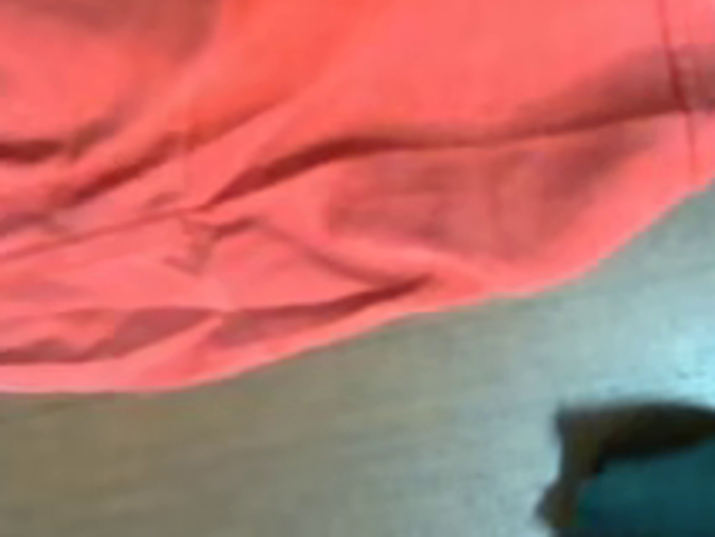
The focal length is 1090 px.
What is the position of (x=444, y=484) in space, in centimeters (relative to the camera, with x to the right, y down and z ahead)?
(2.5, 6.2, 32.4)

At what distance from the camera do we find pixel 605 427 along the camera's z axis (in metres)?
0.326

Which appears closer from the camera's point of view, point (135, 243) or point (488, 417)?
point (135, 243)

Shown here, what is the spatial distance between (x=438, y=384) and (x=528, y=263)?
0.045 meters

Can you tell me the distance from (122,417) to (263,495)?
0.151ft

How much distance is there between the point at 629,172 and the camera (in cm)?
29.6

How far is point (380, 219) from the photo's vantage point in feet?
0.986

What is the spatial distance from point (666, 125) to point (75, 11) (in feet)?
0.532

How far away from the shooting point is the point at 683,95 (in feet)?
0.964

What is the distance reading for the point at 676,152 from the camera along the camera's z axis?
29.4 cm

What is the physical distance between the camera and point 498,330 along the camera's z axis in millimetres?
317

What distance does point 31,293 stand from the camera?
301 millimetres

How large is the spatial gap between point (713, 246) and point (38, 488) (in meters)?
0.205

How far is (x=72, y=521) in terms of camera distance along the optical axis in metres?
0.315

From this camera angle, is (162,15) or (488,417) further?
(488,417)

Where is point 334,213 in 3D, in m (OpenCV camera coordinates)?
(-0.007, -0.016, 0.298)

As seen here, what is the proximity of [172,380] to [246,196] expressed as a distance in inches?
2.25

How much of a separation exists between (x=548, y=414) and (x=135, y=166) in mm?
138

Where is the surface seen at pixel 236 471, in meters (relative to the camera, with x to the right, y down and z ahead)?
(-0.035, 0.057, 0.317)

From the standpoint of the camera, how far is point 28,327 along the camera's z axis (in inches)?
11.96
